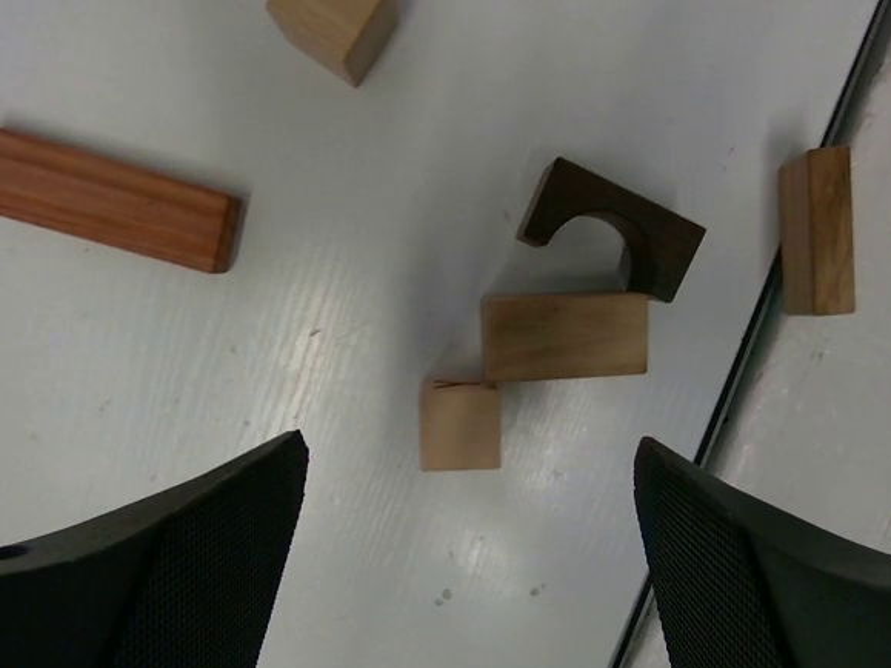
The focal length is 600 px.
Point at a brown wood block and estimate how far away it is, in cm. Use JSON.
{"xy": [63, 188], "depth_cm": 21.0}
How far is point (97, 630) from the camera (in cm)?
7.3
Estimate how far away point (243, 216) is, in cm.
23.0
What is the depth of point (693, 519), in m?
0.10
